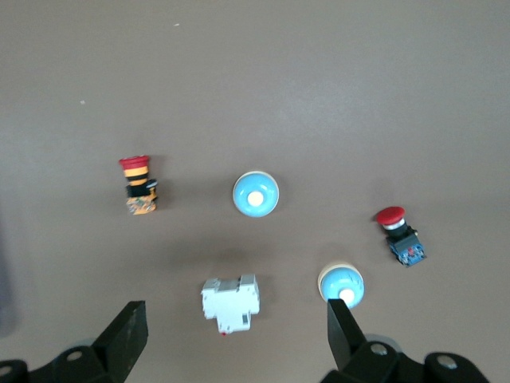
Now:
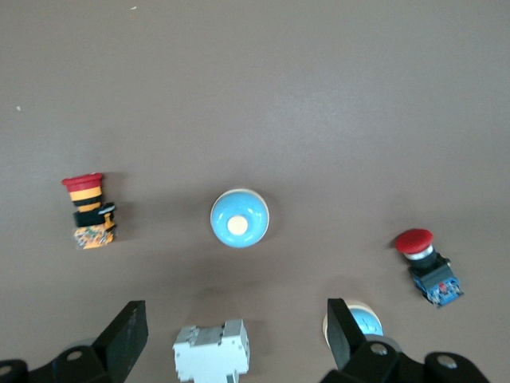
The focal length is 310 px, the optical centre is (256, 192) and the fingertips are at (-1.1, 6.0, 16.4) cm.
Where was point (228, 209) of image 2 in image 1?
[247, 186]
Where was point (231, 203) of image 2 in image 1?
[250, 182]
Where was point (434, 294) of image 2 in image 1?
[404, 257]
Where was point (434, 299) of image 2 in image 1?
[404, 260]
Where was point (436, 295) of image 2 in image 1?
[405, 257]
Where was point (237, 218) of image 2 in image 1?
[254, 194]
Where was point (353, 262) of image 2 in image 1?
[343, 231]
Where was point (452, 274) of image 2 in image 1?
[418, 241]
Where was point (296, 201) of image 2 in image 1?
[300, 182]
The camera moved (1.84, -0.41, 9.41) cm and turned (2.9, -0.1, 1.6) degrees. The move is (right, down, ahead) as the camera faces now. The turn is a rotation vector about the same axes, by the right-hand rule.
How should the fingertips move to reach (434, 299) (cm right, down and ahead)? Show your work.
In image 1: (404, 260)
Lens distortion: small
Without the rotation = (404, 260) rotated by (-2.9, 0.1, -1.6) degrees = (409, 272)
Shift in y = 272 − 299 = -27 px
Pixels from centre = 272 − 192 = 80 px
Depth = (focal length × move down − pixels from centre × move ahead) / shift = (310 × (-0.41) − 80 × 9.41) / (-27) = (-127.1 − 752.8) / (-27) = -879.9 / (-27) = 32.6 cm
Right of the camera ≈ 19.0 cm
Down from the camera ≈ 11.4 cm
From the fingertips = (right, down, depth) − fingertips = (19.0, 11.4, 32.6) − (-1.1, 6.0, 16.4) = (20.1, 5.4, 16.2) cm
Is that point where the fingertips would close? no
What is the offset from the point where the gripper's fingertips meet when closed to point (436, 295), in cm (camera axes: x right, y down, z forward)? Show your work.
In image 1: (405, 257)
Lens distortion: small
Without the rotation = (405, 257) rotated by (-2.9, 0.1, -1.6) degrees = (409, 269)
Shift in x = 409 − 436 = -27 px
Pixels from centre = 409 − 256 = 153 px
Depth = (focal length × move right − pixels from centre × move ahead) / shift = (310 × 1.84 − 153 × 9.41) / (-27) = (570.4 − 1439.73) / (-27) = -869.33 / (-27) = 32.2 cm
Right of the camera ≈ 18.9 cm
Down from the camera ≈ 10.8 cm
From the fingertips = (right, down, depth) − fingertips = (18.9, 10.8, 32.2) − (-1.1, 6.0, 16.4) = (20.0, 4.8, 15.8) cm
Is that point where the fingertips would close? no
